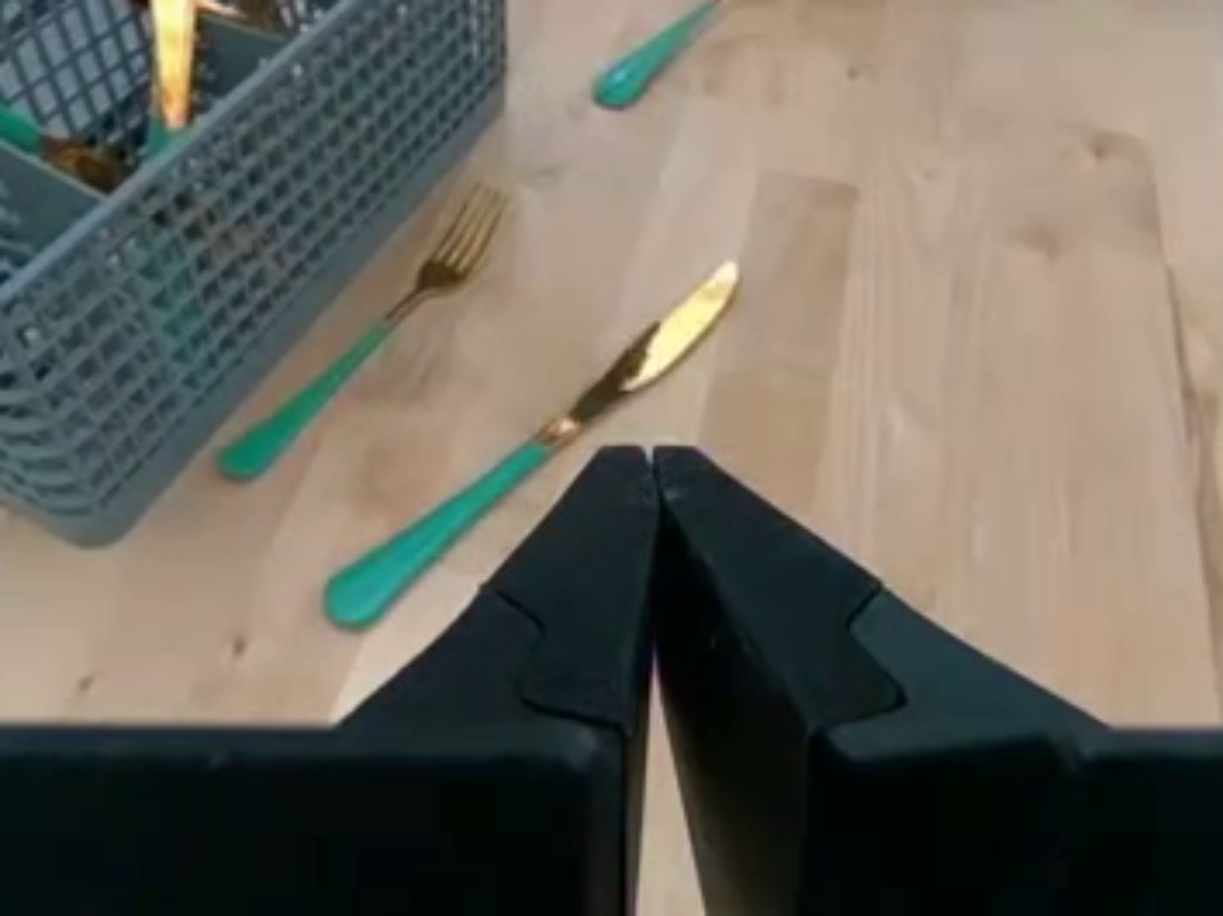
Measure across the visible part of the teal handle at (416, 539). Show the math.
Physical size ≈ 8.9 cm
Endpoints: (332, 619), (508, 454)
Size in the image = √((508 − 332)² + (619 − 454)²) = 241 px
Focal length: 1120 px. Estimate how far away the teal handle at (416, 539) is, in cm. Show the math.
Distance = focal length × physical size / size in the image = 1120 × 8.9 / 241 = 41.4 cm
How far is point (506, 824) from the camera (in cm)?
3.5
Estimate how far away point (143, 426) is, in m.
0.392
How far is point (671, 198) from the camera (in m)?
0.532
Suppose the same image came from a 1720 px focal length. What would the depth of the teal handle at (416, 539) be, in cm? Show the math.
Distance = focal length × physical size / size in the image = 1720 × 8.9 / 241 = 63.5 cm
